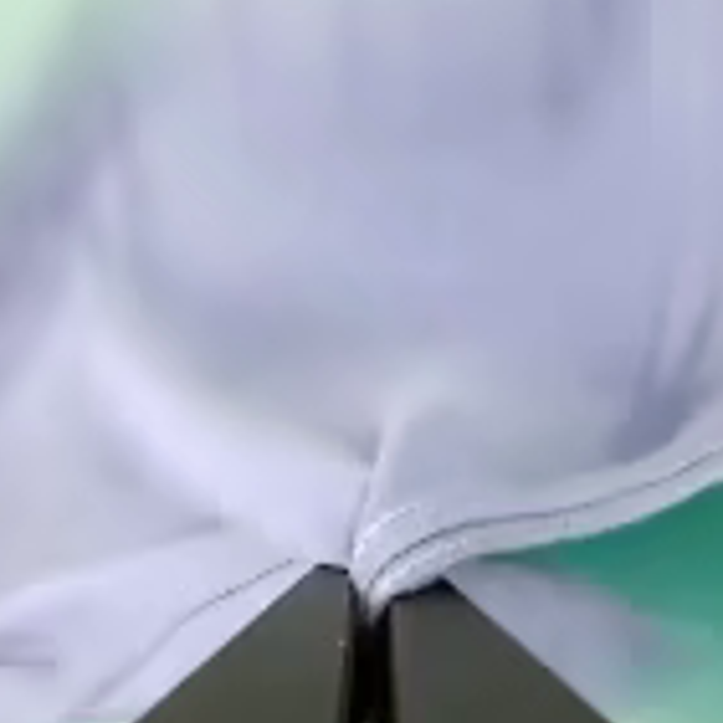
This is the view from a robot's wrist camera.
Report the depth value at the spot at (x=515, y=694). 11.9 centimeters.
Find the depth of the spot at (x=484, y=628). 13.7 centimeters.
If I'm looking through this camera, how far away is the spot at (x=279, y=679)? 12.0 centimeters.
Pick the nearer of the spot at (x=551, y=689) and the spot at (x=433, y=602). The spot at (x=551, y=689).
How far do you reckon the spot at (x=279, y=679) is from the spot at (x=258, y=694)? 0.4 centimeters.
